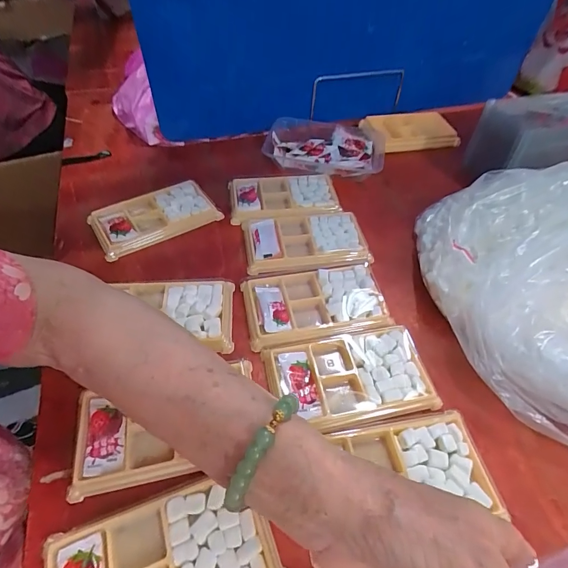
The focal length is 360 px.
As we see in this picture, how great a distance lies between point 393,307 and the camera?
37.2cm

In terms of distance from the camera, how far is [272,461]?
0.593ft

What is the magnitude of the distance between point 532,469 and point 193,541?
0.825 ft

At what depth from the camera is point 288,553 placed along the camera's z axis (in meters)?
0.237

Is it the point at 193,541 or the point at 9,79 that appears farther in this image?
the point at 9,79

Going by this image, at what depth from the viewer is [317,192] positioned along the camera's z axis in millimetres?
470

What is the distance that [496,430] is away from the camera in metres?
0.294

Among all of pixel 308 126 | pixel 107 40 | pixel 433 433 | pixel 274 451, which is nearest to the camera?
pixel 274 451

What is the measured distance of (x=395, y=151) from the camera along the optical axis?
0.568 m

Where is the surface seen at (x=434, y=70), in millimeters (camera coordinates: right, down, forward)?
(239, -338, 577)

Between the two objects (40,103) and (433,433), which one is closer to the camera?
(433,433)

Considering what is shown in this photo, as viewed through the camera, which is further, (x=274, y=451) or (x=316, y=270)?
(x=316, y=270)

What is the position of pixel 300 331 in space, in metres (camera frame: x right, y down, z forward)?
(0.015, 0.044, 0.331)

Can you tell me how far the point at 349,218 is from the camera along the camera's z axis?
0.432 meters

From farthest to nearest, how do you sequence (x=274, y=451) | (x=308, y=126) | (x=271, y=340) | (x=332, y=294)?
(x=308, y=126) > (x=332, y=294) > (x=271, y=340) > (x=274, y=451)

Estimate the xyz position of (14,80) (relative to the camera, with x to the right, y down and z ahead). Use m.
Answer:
(-0.580, -0.439, 0.784)

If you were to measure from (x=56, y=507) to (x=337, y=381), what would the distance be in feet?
0.730

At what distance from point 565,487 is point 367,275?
0.228m

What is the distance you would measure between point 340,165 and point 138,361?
39.0 centimetres

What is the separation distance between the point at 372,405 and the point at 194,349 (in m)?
0.160

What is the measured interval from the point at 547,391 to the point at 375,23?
38.7cm

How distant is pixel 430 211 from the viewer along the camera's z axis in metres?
0.440

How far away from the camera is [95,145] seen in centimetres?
55.4
